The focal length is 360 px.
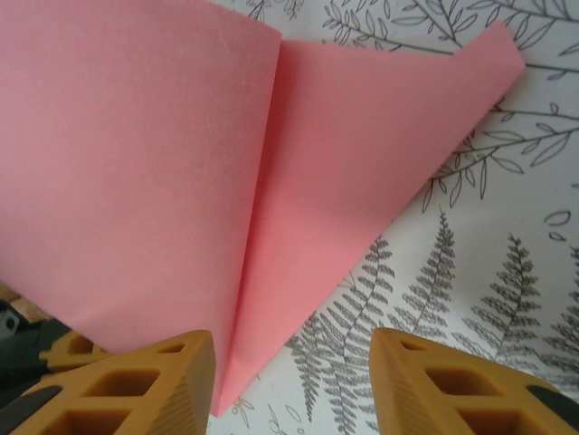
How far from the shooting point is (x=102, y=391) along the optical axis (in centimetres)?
6.7

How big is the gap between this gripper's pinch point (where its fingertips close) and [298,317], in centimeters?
4.9

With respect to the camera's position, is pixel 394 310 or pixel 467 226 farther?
pixel 394 310

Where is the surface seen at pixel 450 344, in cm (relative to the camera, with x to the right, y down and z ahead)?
(4.7, 3.8, 10.5)

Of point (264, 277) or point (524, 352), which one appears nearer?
point (524, 352)

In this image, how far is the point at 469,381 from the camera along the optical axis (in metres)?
0.071

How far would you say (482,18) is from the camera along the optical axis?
84 mm

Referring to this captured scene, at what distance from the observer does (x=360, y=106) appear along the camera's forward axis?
3.96 inches

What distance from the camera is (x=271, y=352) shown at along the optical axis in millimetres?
159

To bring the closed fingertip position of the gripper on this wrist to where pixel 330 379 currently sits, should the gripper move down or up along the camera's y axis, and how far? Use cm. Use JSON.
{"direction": "down", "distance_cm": 3.1}

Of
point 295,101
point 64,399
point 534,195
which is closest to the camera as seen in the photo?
point 64,399

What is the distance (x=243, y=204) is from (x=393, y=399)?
0.263ft

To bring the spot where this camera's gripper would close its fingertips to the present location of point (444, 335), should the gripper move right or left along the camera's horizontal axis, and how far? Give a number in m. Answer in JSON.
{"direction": "right", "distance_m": 0.045}

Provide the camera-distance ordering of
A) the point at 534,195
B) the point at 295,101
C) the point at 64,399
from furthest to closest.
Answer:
the point at 295,101, the point at 534,195, the point at 64,399

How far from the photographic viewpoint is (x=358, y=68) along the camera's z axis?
3.87 inches

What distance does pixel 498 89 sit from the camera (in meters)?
0.083

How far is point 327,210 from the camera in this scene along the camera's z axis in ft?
0.383

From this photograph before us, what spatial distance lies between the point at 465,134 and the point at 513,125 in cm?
1.0

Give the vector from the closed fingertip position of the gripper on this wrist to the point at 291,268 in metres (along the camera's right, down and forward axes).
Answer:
(0.000, -0.015, 0.041)

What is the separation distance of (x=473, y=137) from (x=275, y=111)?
60 mm

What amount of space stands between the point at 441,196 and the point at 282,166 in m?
0.052

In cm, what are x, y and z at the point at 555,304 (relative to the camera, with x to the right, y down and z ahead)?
(6.3, 2.1, 8.4)

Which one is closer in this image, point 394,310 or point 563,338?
point 563,338

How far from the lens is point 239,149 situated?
0.388 feet

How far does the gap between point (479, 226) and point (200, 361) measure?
0.253 ft

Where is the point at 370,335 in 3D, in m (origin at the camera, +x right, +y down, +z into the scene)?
(0.028, 0.042, 0.125)

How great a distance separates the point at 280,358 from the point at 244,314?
27 millimetres
